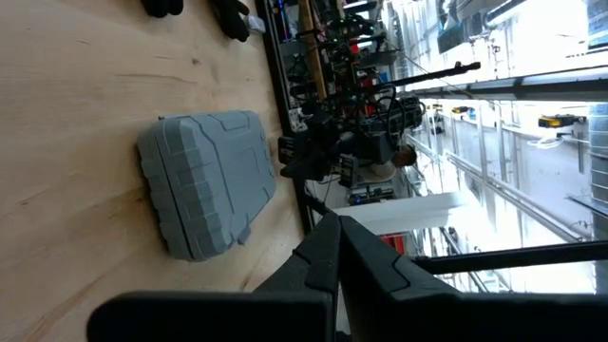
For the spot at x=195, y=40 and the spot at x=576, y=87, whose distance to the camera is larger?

spot at x=576, y=87

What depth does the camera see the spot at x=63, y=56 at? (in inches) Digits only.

7.3

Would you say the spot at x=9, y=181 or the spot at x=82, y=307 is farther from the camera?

spot at x=82, y=307

